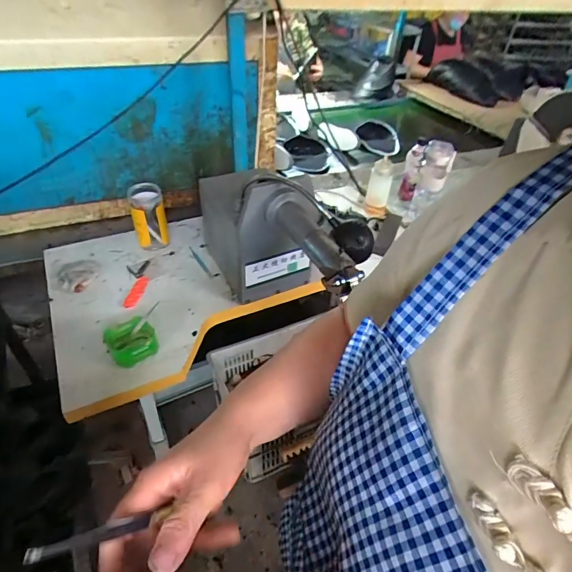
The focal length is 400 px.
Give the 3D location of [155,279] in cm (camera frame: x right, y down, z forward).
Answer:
(-34.2, -1.7, 104.9)

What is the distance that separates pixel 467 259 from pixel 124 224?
4.455 ft

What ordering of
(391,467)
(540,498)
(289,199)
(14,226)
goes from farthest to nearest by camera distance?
(14,226) > (289,199) > (391,467) > (540,498)

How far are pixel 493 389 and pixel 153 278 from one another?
0.964 m

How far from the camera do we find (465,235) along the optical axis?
9.41 inches

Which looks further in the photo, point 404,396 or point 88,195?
point 88,195

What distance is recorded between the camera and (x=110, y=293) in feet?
3.384

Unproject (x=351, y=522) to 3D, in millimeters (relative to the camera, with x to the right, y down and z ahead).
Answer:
(41, 147, 250)

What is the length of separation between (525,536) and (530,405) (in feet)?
0.181

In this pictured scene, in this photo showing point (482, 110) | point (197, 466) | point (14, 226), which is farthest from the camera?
point (482, 110)

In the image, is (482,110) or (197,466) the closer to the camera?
(197,466)

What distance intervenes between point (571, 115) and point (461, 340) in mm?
1616

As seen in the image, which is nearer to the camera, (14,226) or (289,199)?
(289,199)

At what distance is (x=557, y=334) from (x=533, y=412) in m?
0.037

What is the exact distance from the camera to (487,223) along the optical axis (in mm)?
232

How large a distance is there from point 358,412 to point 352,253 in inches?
20.90

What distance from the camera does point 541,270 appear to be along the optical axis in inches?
7.94

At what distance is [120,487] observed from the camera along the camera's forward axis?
1.422 metres

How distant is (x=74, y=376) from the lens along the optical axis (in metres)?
0.809

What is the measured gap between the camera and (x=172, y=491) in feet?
0.938

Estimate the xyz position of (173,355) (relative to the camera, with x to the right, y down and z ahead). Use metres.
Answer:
(-0.246, 0.153, 0.879)

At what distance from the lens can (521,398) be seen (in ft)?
0.604

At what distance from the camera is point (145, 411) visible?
4.772 feet
